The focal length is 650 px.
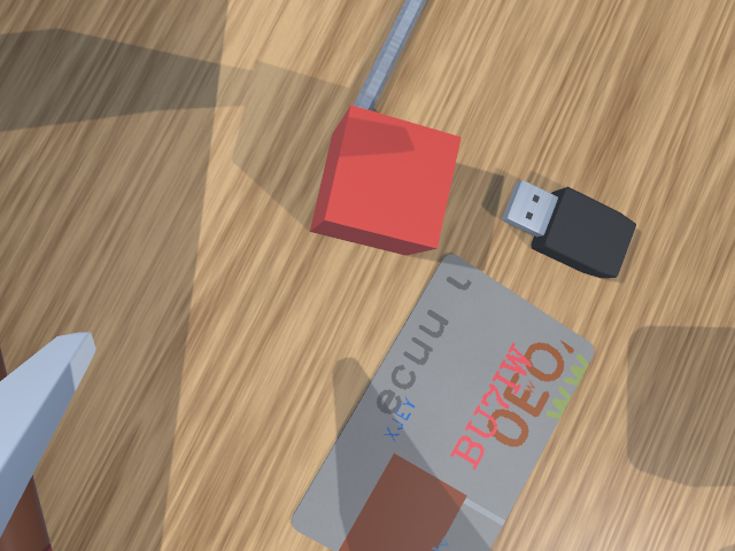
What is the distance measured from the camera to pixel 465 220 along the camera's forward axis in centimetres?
18.4

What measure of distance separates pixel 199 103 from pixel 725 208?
16.1 centimetres

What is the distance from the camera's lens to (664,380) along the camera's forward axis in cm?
19.6

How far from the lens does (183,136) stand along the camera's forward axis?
0.169 meters

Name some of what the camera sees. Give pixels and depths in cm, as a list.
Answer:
- cube (385, 183): 15.1 cm
- card (447, 423): 18.1 cm
- plug (571, 227): 18.0 cm

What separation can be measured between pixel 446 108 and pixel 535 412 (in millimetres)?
91

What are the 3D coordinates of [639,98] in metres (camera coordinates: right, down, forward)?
(0.083, -0.054, 0.197)

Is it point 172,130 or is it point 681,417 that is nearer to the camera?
point 172,130

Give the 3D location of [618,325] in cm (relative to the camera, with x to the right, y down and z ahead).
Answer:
(7.5, 1.5, 19.3)

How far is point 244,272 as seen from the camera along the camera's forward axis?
17.1 cm

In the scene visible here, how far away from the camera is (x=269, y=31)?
0.572 feet

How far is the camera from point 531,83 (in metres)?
0.190

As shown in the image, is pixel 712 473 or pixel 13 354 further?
pixel 712 473

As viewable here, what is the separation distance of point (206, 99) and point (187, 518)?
10.9 cm

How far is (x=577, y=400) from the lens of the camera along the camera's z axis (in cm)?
19.0

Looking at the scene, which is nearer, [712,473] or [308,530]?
[308,530]

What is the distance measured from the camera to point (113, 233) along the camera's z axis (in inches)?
6.47

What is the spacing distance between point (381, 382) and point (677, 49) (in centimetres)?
13.7
